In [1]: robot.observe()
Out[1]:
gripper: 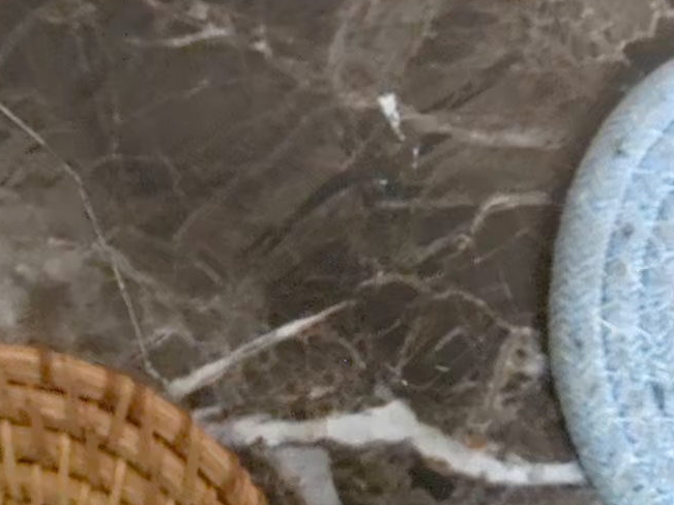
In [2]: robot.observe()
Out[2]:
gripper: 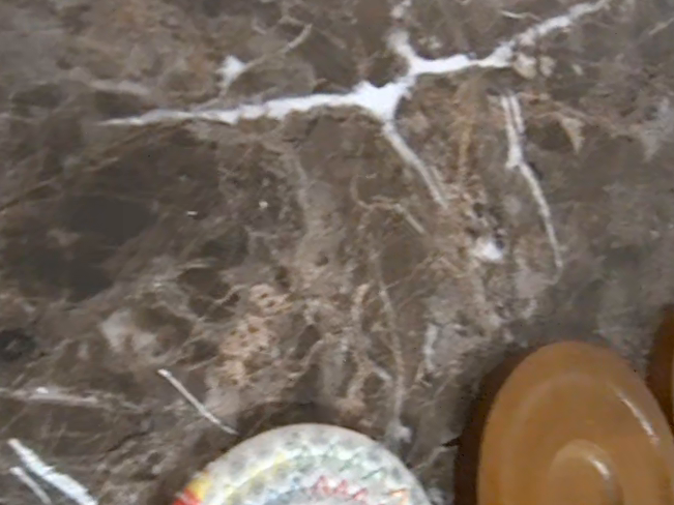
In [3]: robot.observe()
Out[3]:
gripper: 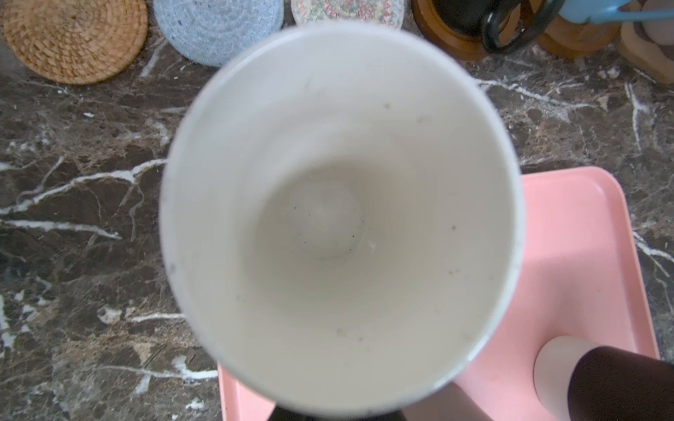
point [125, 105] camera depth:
7.8 in
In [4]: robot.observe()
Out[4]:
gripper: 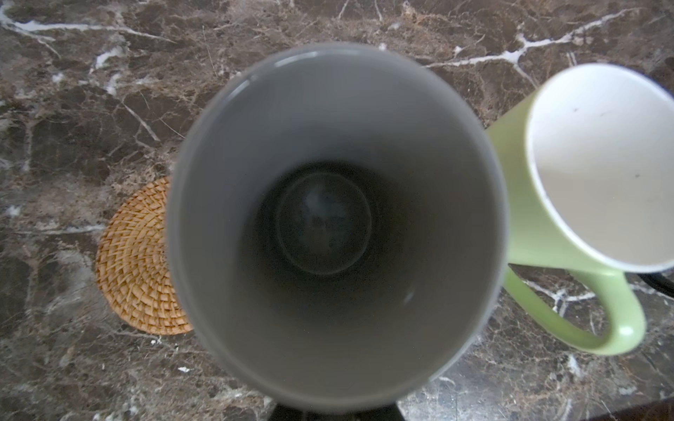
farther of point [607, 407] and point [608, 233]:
point [607, 407]
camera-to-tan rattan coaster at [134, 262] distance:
6.7 in
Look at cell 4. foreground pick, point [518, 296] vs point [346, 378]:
point [346, 378]
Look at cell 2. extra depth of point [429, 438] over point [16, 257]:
2.3 in
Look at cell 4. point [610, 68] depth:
4.1 in
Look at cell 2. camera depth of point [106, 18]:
8.1 in
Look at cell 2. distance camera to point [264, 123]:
8.9 in
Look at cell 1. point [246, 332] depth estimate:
4.5 in
